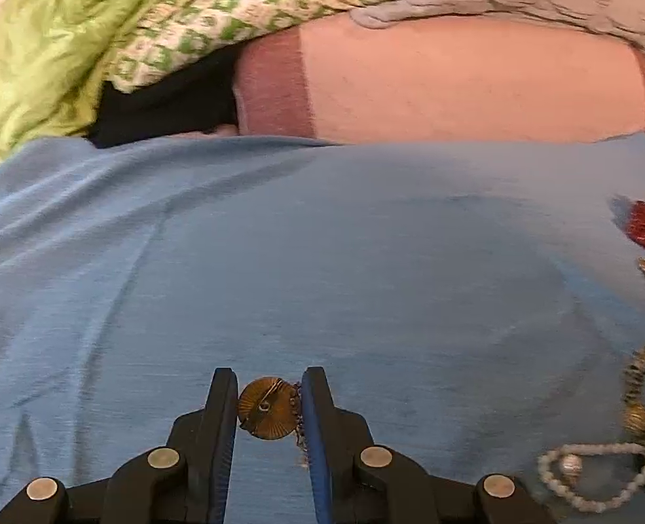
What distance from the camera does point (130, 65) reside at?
0.502 m

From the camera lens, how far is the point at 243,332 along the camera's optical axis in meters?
0.253

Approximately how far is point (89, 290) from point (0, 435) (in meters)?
0.142

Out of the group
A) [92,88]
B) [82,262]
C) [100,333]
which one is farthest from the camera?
[92,88]

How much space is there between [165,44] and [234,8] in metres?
0.111

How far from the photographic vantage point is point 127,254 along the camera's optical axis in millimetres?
327

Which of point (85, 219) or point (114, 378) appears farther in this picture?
point (85, 219)

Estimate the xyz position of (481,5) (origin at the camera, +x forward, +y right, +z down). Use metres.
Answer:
(0.482, 0.251, -0.381)

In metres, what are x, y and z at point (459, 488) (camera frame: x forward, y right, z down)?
(0.074, 0.031, 0.048)

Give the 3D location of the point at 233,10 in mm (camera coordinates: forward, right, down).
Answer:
(468, -111, -350)

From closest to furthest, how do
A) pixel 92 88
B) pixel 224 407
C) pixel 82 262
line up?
pixel 224 407, pixel 82 262, pixel 92 88

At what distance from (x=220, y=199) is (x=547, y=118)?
51.3 cm

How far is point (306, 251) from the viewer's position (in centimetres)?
32.4

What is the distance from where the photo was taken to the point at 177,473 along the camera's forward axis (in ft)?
0.231

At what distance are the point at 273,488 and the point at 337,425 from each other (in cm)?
10.6

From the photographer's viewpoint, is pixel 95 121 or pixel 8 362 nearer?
pixel 8 362

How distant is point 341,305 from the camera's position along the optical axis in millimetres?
272

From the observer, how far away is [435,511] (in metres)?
0.063

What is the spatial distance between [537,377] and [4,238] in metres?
0.495

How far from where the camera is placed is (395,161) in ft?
1.543

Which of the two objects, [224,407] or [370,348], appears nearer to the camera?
[224,407]

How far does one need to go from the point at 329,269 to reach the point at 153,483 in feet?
0.803

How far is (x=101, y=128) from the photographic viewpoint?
0.526 metres
